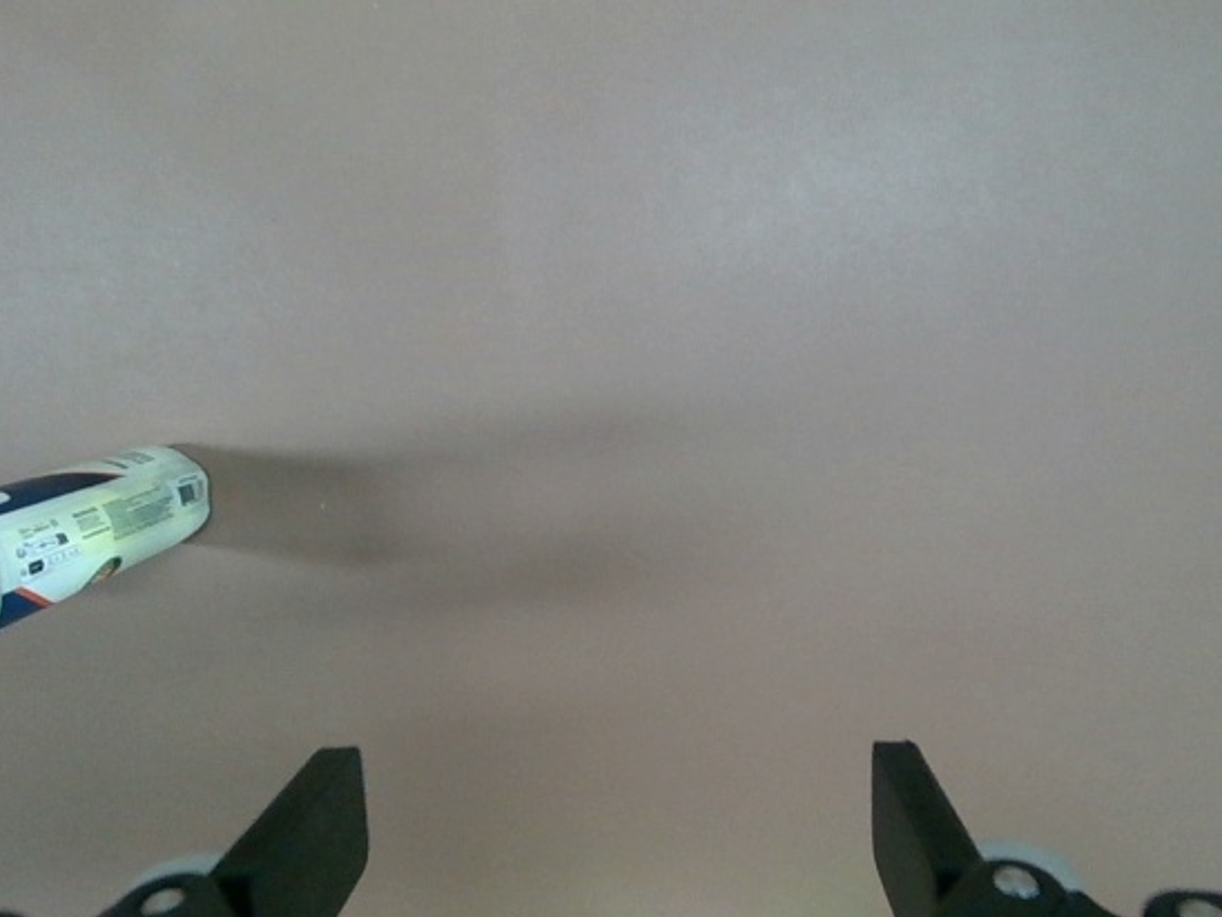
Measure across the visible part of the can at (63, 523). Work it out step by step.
Real size ≈ 7.2 cm
Endpoints: (40, 475), (92, 581)
Size in the image = √((92 - 40)² + (581 - 475)²) = 118 px
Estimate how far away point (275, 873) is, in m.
0.116
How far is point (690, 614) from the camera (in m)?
0.634
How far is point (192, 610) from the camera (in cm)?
64.1
